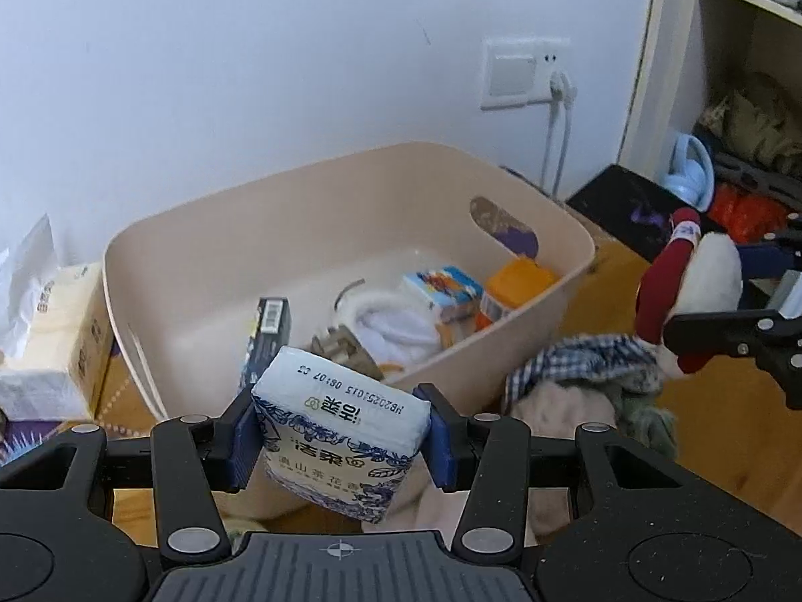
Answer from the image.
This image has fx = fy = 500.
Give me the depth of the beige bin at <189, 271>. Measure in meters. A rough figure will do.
0.37 meters.
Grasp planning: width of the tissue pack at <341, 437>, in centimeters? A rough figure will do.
4 centimeters.
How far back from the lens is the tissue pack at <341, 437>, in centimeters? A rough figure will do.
12 centimeters.
